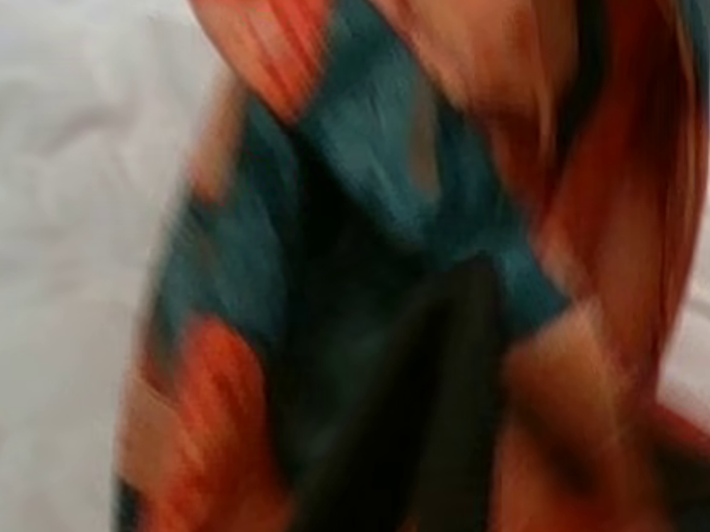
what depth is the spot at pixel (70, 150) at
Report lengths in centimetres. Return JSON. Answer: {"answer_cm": 51.5}
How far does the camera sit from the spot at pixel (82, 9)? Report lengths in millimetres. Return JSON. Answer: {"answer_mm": 566}
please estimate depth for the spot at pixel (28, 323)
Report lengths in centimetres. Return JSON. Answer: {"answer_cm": 46.6}
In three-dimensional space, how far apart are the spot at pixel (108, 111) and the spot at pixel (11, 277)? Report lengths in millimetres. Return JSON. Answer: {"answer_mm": 90}
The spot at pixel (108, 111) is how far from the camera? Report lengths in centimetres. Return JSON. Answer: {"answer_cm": 52.8}
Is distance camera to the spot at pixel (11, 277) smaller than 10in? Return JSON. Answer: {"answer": false}
